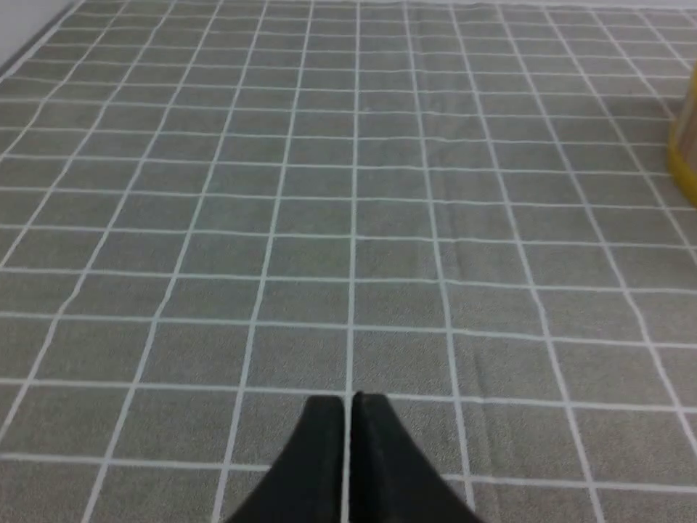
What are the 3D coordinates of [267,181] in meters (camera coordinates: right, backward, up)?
(-0.053, -0.431, 0.053)

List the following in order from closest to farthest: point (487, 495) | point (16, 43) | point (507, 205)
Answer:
point (487, 495) → point (507, 205) → point (16, 43)

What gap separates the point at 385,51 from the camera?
1.975ft

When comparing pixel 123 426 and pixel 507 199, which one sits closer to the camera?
pixel 123 426

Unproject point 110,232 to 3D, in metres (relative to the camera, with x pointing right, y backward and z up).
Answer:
(-0.140, -0.383, 0.017)

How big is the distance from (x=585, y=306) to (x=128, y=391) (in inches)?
9.11

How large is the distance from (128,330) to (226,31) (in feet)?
1.311

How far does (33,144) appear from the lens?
0.460m

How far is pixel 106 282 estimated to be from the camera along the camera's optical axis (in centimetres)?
34.9

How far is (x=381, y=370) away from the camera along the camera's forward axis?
30.7cm

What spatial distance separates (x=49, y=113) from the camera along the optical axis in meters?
0.494

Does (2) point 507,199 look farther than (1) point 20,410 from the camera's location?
Yes

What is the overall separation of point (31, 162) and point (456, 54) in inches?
14.59

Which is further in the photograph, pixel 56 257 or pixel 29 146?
pixel 29 146

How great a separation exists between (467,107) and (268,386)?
1.031 ft

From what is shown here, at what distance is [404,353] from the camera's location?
1.036 ft

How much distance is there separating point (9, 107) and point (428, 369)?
39.4 cm

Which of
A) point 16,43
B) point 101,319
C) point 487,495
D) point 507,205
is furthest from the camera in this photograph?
point 16,43

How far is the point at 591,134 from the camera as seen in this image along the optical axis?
49.2 centimetres

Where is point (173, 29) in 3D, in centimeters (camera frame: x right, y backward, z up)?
(-16.8, -62.9, 22.3)

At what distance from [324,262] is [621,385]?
0.161 m

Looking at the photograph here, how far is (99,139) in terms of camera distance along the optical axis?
465 millimetres

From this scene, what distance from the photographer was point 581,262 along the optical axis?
37.5 cm
